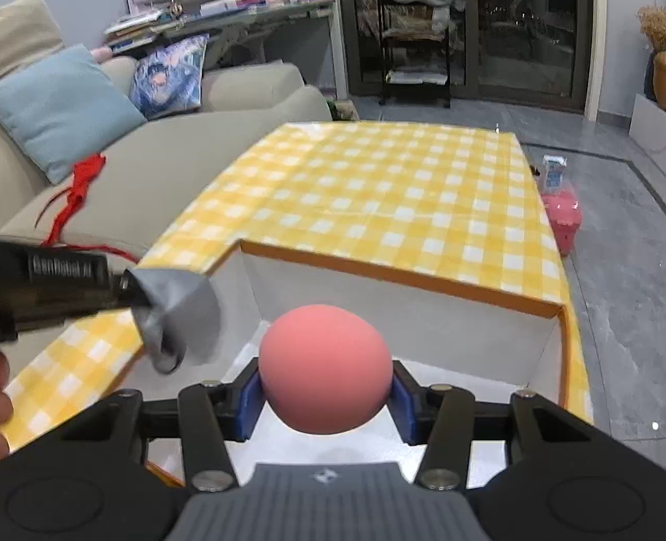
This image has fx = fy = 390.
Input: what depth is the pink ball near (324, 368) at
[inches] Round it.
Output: around 4 in
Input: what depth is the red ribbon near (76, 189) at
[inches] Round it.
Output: around 29 in
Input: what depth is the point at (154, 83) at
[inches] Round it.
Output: around 44 in
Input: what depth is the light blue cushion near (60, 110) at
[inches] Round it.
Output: around 33 in
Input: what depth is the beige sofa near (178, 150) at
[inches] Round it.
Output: around 34 in
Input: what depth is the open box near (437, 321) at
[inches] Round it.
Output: around 12 in
